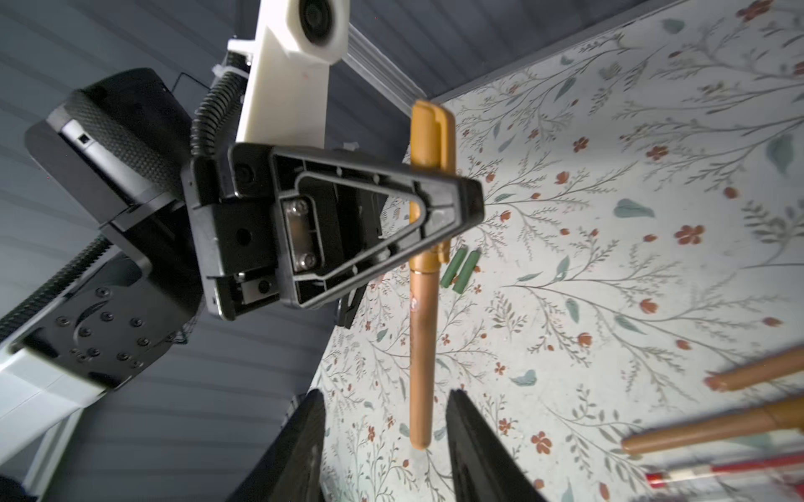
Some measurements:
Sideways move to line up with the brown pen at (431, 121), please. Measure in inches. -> Around 0.5 in right.
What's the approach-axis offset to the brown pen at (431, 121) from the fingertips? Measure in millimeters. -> 38 mm.
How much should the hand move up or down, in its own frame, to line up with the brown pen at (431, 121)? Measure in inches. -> Move 3.2 in up.
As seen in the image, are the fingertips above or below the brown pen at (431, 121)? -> The fingertips appear below the brown pen at (431, 121) in the image.
